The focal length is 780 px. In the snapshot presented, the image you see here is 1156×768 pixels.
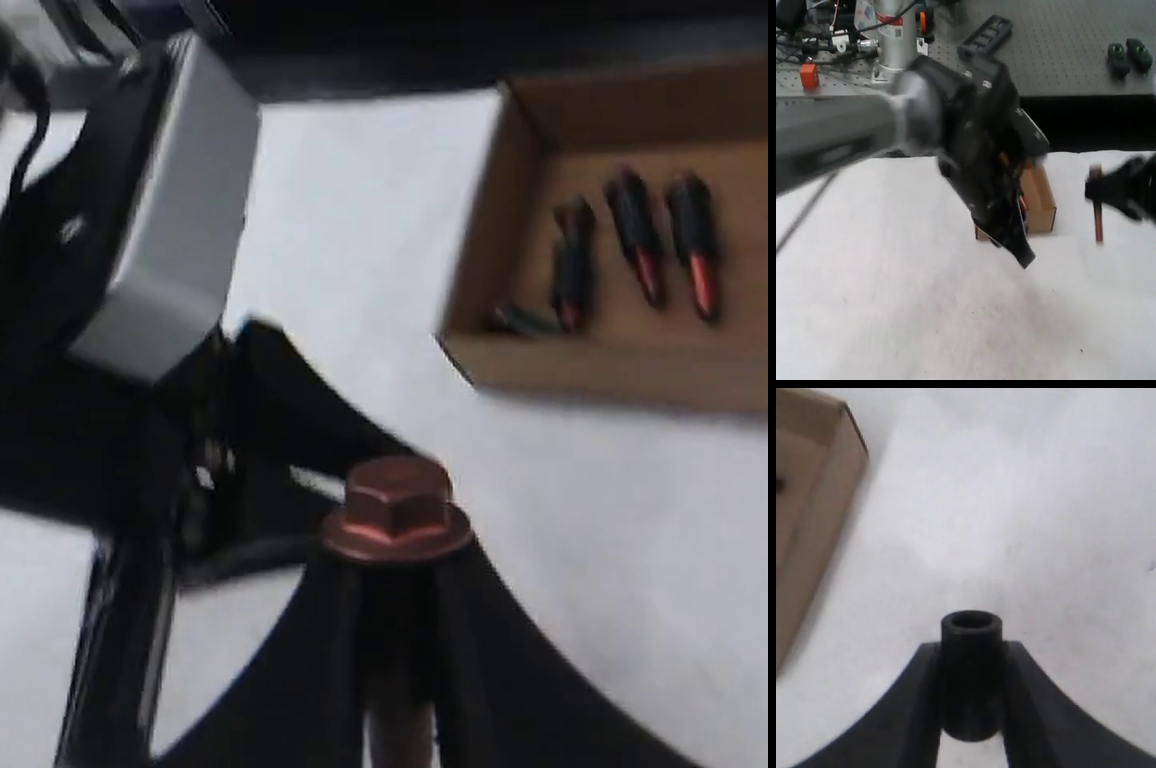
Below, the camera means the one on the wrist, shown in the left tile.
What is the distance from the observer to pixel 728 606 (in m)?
0.30

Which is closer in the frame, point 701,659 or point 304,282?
point 701,659

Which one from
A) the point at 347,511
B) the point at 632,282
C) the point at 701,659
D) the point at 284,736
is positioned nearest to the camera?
the point at 284,736

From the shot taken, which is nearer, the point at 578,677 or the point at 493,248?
the point at 578,677

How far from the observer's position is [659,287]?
14.77 inches

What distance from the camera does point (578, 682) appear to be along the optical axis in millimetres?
80

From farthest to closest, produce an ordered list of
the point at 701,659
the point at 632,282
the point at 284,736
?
1. the point at 632,282
2. the point at 701,659
3. the point at 284,736

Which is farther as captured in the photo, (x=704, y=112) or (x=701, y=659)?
(x=704, y=112)

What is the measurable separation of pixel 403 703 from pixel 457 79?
0.47 meters

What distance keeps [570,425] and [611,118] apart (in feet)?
0.56

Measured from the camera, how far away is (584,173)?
426 mm

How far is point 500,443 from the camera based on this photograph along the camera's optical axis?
0.38m

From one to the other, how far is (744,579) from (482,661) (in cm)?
25.8

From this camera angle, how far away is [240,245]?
1.720ft

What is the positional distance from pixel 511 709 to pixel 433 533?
0.097 ft

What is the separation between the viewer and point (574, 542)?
338mm

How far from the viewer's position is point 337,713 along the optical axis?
0.253 ft

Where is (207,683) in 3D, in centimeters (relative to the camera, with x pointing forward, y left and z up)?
(38.5, 8.5, -14.3)

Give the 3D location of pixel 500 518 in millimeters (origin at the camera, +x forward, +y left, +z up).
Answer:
(358, -52, -60)

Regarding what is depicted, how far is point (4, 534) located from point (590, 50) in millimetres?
469

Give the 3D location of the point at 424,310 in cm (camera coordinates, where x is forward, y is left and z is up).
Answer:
(43.2, -2.3, 4.1)

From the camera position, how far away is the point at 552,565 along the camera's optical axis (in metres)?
0.34

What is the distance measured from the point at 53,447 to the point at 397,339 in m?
0.23
